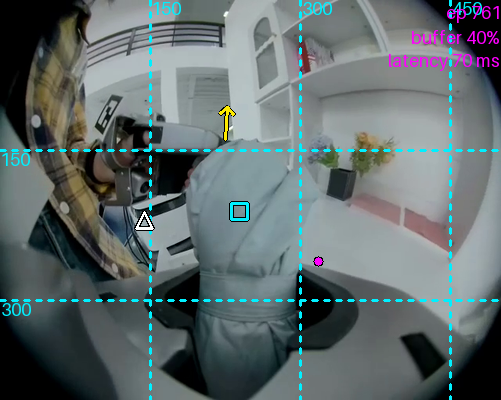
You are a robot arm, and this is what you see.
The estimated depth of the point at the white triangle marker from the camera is 77.8 cm.
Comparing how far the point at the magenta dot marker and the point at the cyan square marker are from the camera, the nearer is the point at the cyan square marker.
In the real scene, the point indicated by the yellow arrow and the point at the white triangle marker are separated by 376.5 cm, point to point.
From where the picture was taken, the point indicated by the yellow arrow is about 295.9 cm away.
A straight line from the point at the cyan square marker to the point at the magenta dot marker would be 21.2 cm long.
